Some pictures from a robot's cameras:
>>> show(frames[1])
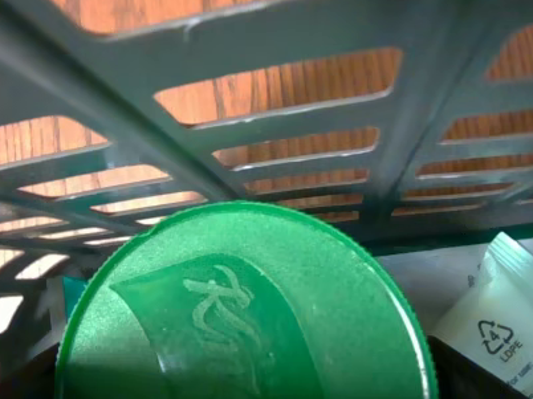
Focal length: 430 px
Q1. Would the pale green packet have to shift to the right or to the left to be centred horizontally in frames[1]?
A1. Left.

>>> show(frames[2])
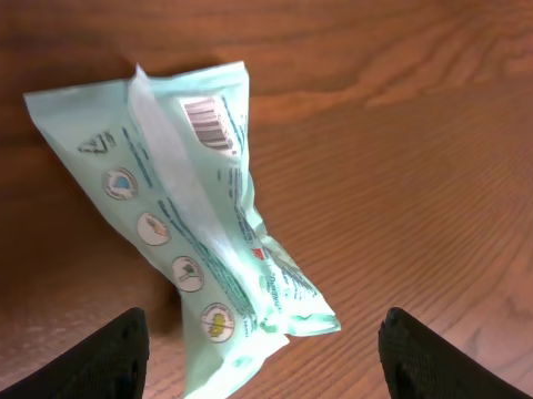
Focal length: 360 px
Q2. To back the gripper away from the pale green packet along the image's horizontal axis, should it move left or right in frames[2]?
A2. Right.

